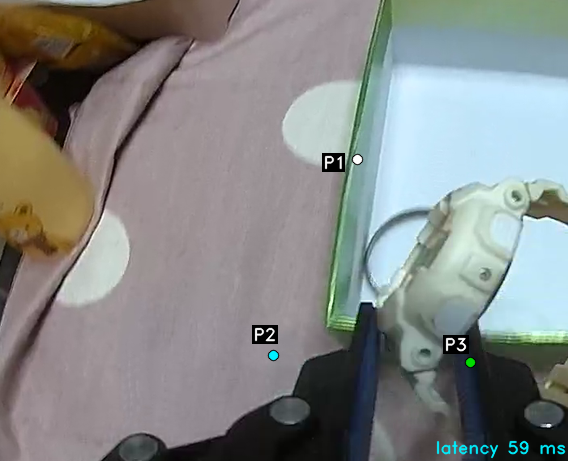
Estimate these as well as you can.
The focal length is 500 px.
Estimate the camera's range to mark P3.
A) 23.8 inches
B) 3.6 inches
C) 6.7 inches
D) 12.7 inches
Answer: B
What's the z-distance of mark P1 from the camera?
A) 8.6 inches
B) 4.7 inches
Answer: A
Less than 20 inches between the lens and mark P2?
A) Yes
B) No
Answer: A
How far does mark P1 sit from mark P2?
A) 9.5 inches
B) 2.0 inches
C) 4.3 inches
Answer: C
